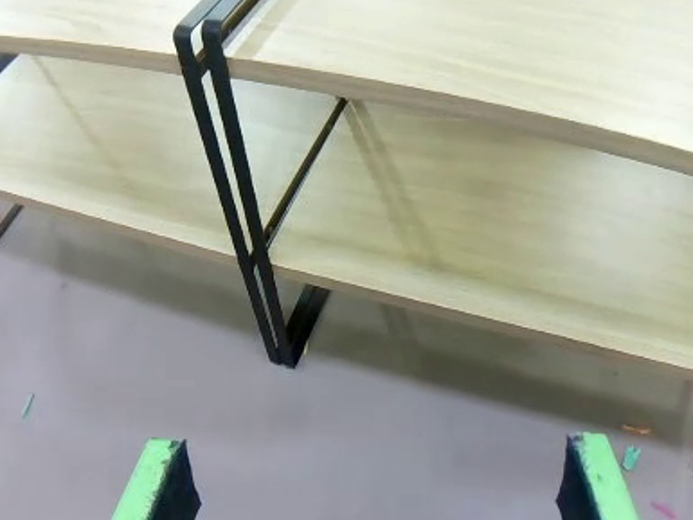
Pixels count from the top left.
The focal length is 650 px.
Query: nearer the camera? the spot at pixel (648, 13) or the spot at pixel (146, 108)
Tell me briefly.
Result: Going with the spot at pixel (648, 13).
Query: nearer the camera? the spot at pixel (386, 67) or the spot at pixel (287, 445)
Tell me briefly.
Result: Going with the spot at pixel (386, 67).
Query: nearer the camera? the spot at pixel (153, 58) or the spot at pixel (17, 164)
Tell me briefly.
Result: Going with the spot at pixel (153, 58).
